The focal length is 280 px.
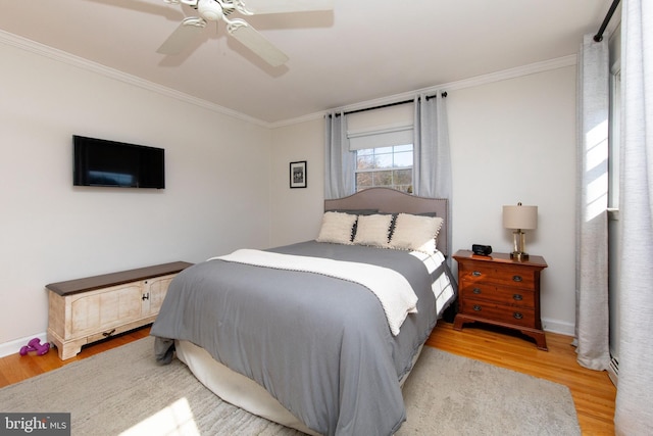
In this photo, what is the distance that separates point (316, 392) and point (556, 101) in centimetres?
330

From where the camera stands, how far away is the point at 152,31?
2217 millimetres

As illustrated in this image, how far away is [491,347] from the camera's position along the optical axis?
241cm

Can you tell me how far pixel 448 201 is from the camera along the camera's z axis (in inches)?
124

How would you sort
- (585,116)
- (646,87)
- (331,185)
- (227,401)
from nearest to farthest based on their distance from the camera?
(646,87) → (227,401) → (585,116) → (331,185)

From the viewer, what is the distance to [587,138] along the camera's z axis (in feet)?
7.13

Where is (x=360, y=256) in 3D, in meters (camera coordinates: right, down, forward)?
(0.29, 0.33, 2.37)

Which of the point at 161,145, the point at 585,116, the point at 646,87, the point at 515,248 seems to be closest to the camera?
the point at 646,87

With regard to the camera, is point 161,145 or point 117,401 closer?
point 117,401

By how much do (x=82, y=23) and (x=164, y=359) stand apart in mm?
2631

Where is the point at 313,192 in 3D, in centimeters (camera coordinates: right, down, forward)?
(-20, -39, 430)

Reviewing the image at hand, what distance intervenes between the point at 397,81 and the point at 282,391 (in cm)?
314

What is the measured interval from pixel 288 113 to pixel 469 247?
3098 millimetres

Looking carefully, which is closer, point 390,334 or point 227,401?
point 390,334

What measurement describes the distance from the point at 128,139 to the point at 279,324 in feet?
9.17

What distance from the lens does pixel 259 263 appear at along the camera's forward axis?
1.97 metres

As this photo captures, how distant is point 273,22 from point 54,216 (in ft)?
8.32

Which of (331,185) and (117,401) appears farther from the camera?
(331,185)

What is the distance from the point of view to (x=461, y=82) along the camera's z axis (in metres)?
3.13

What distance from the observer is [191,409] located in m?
1.66

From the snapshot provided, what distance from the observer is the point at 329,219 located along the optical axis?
342 cm

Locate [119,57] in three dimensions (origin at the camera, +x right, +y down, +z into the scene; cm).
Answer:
(-192, -149, 261)

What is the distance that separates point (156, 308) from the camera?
111 inches
